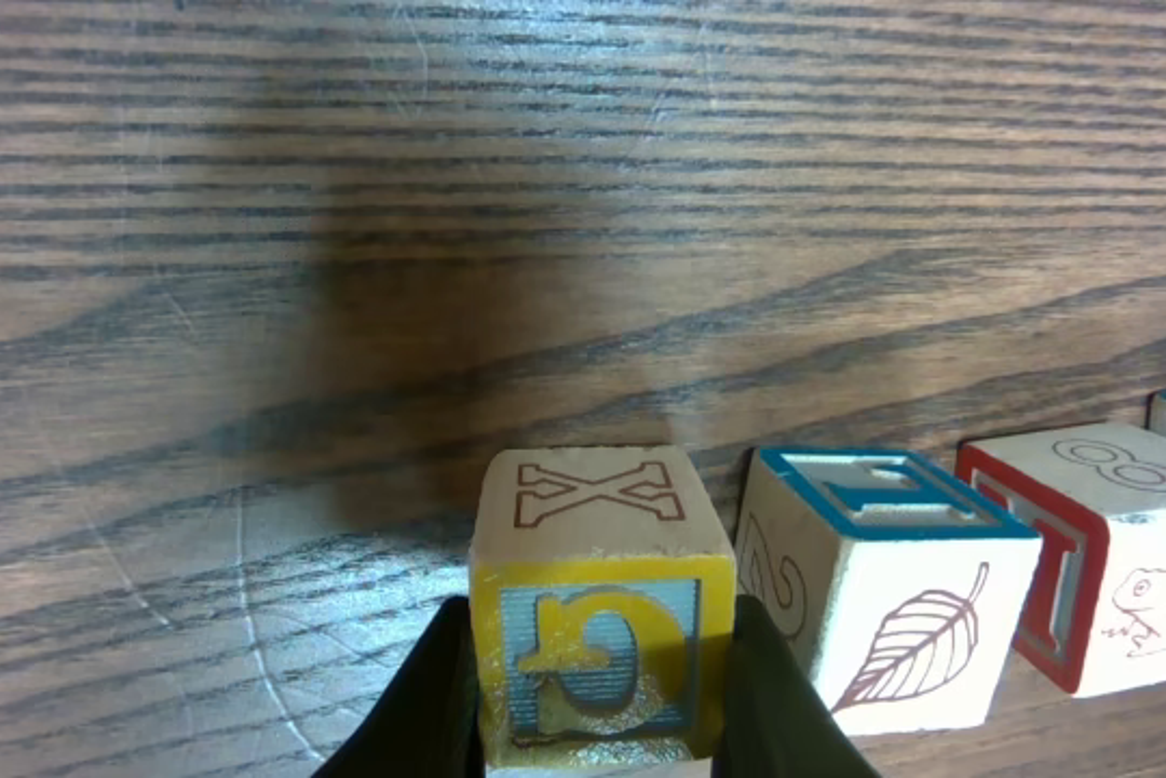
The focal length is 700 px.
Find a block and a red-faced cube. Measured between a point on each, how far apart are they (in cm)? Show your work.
Block: pixel (886, 560), depth ~ 8.6 cm
Red-faced cube: pixel (1151, 591), depth ~ 9.5 cm
Difference in the image plane ~ 4.1 cm
Depth difference = 9.5 - 8.6 = 0.9 cm
Straight-line distance = sqrt(difference in the image plane**2 + depth difference**2) = sqrt(4.1**2 + 0.9**2) = 4.2 cm
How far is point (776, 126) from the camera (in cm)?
9.7
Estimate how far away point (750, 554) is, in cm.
11.1
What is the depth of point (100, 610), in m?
0.101
